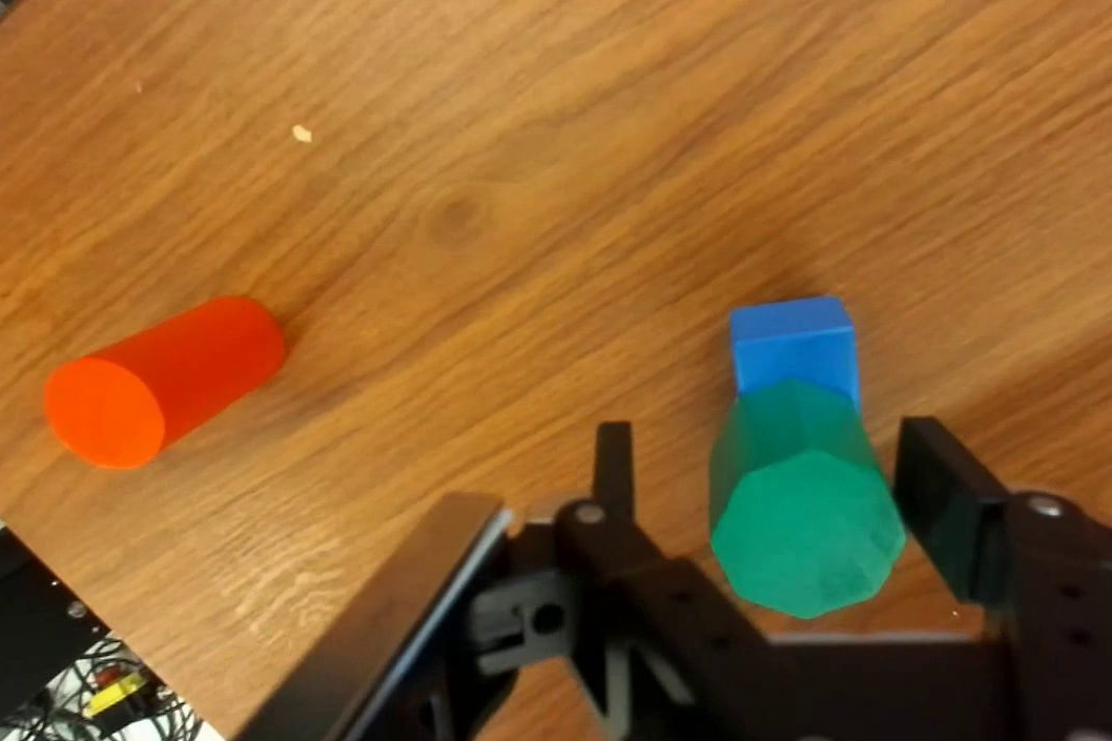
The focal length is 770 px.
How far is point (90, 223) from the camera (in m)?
0.240
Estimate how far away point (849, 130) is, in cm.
20.9
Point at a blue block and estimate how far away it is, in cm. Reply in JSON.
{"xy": [791, 337], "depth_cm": 18.6}
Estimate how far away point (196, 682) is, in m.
0.306
